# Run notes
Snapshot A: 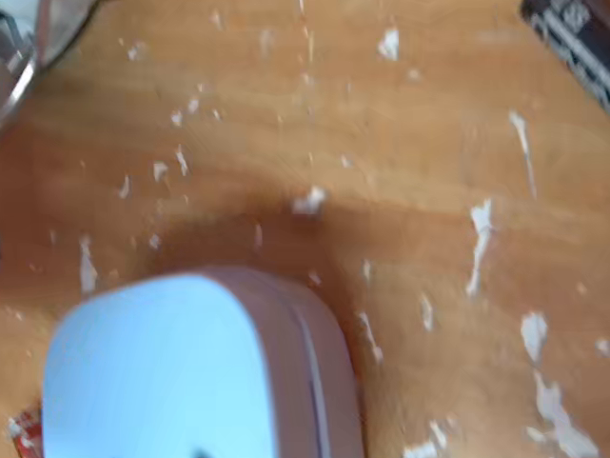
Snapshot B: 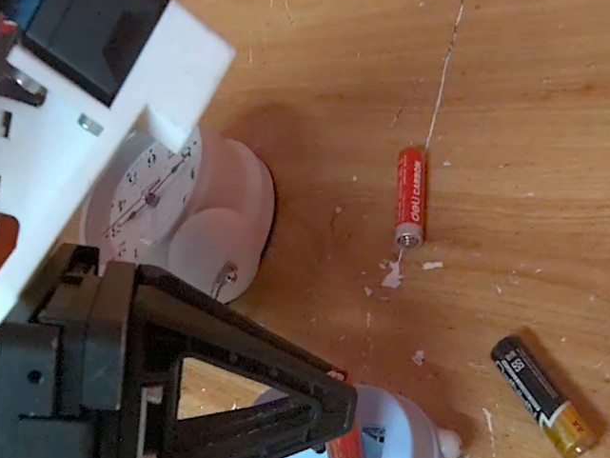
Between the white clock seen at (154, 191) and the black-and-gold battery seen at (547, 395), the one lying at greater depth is the white clock.
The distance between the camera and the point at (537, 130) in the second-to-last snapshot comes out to 15.2 cm.
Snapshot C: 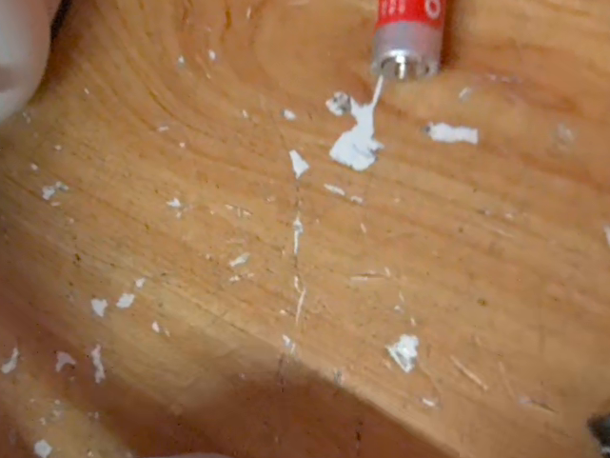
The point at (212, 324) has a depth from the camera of 15.0 cm.
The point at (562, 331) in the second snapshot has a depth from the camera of 25.0 cm.
